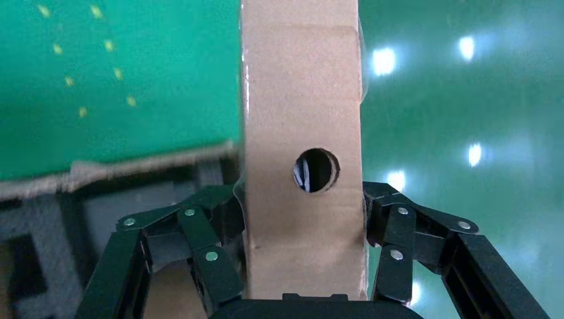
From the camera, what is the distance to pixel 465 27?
0.533m

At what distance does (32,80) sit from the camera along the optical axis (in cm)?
44.9

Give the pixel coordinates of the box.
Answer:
(303, 100)

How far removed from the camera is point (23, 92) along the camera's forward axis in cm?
44.6

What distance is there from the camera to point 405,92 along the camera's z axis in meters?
0.524

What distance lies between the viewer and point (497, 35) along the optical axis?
0.547 metres

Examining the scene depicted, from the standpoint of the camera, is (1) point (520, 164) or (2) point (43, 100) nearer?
(2) point (43, 100)

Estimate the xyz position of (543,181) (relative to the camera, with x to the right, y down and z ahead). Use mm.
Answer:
(549, 39, 607)

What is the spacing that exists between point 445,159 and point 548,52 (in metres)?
0.306

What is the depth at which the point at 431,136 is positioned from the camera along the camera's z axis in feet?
1.781

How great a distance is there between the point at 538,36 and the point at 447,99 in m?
0.232

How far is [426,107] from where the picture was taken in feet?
1.757

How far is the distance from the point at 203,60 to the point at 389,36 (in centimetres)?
33.2

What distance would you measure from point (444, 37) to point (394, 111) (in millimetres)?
169

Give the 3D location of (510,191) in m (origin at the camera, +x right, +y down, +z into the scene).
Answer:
(0.470, 0.060, 0.596)

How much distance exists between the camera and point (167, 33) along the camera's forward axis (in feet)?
1.634
